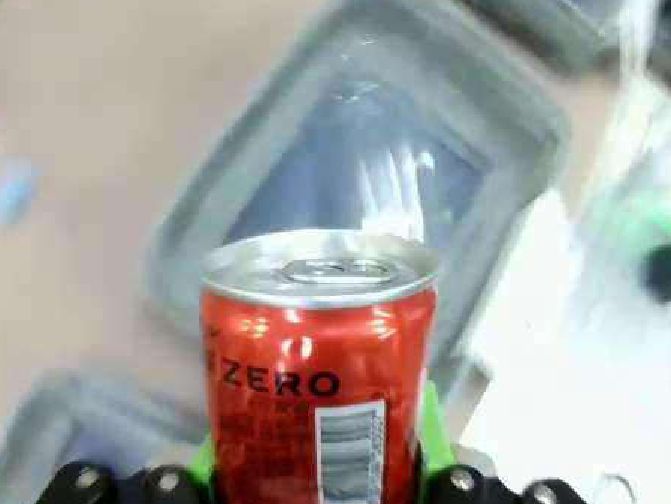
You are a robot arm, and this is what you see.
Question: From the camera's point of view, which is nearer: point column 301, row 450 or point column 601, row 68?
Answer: Point column 301, row 450

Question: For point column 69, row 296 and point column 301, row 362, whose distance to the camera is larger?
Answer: Point column 69, row 296

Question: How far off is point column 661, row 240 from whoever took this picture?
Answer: About 21.8 inches

